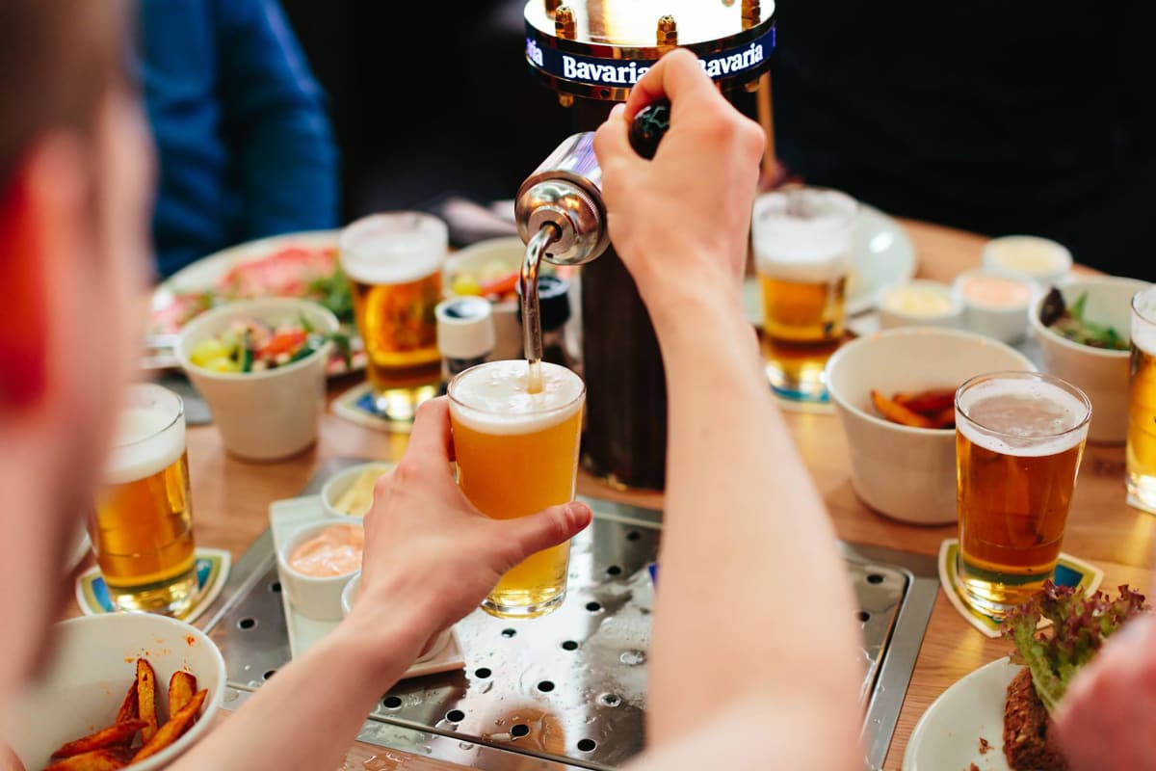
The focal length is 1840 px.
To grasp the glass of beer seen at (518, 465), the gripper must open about 63 mm.
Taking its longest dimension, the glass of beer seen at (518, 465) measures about 135 mm.
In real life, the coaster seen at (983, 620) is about 96 mm long.
